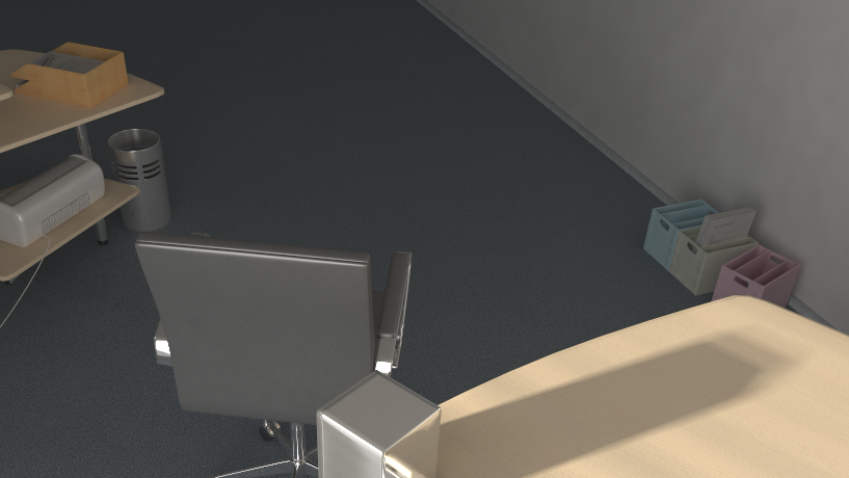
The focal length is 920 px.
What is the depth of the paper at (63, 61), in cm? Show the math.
Endpoints: (31, 62), (103, 62)
Real size ≈ 24.8 cm
Apparent size = 103 - 31 = 72 px
Depth = focal length × real size / apparent size = 920 × 24.8 / 72 = 316.9 cm
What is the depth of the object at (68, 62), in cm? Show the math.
Endpoints: (11, 73), (125, 72)
Real size ≈ 39.3 cm
Apparent size = √((125 - 11)² + (73 - 72)²) = 114 px
Depth = focal length × real size / apparent size = 920 × 39.3 / 114 = 317.2 cm
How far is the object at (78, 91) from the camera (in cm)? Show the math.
Endpoints: (15, 88), (120, 89)
Real size ≈ 36.6 cm
Apparent size = √((120 - 15)² + (89 - 88)²) = 105 px
Depth = focal length × real size / apparent size = 920 × 36.6 / 105 = 320.7 cm
